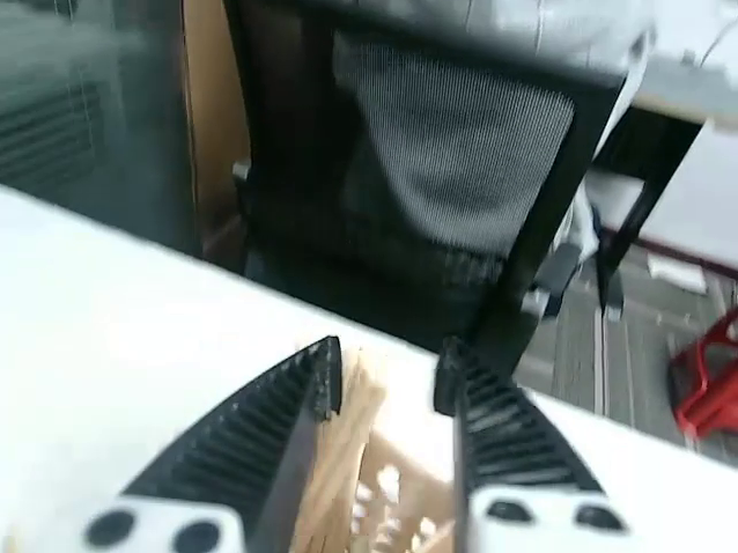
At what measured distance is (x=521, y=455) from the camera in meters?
0.091

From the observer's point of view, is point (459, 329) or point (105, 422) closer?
point (105, 422)

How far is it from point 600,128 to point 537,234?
0.153 metres

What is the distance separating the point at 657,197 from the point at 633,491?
5.416 feet

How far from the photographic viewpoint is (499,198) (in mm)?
609

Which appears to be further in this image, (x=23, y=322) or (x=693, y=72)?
(x=693, y=72)

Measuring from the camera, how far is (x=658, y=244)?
2.092 meters

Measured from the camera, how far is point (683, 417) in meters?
1.410

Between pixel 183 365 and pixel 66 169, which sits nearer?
pixel 183 365

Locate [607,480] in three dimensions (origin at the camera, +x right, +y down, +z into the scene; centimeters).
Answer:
(17.8, 15.2, 38.6)

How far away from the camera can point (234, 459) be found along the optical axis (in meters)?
0.091

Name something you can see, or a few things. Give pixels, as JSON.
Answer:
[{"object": "mesh chair", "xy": [460, 149]}]

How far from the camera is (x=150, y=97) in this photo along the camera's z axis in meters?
1.084

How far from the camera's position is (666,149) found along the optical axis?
1661 millimetres

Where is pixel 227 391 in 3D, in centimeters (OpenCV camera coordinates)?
(-10.5, 8.5, 39.0)

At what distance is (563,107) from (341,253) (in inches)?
15.56

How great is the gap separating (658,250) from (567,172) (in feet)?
6.066

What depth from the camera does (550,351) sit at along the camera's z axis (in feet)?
5.087
